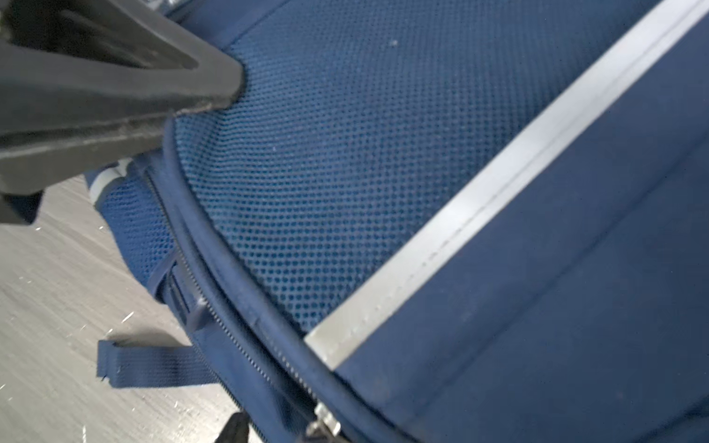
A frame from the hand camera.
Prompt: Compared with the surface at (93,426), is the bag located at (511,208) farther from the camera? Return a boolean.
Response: false

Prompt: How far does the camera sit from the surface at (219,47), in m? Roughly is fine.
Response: 0.12

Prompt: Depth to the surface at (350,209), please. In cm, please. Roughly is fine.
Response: 9

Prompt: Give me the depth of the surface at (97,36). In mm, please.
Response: 99

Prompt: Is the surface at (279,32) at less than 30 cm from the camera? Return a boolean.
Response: true

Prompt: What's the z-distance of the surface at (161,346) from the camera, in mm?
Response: 197

